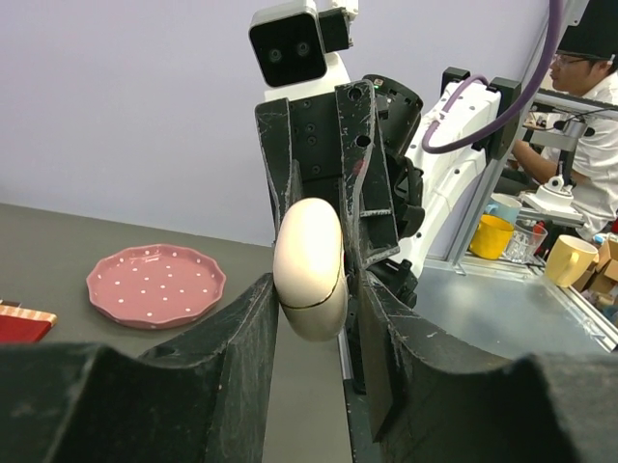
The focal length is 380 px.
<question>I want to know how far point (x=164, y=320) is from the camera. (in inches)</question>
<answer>Point (x=164, y=320) sits about 19.8 inches away.</answer>
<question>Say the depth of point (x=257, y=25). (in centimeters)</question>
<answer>22.0 centimeters from the camera.</answer>
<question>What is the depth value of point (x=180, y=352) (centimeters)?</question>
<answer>7.3 centimeters or so.</answer>
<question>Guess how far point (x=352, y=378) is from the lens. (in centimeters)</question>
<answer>It's roughly 50.8 centimeters from the lens.</answer>
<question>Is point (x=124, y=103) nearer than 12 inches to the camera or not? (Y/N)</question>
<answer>N</answer>
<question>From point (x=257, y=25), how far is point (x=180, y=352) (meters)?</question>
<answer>Approximately 0.207 meters.</answer>
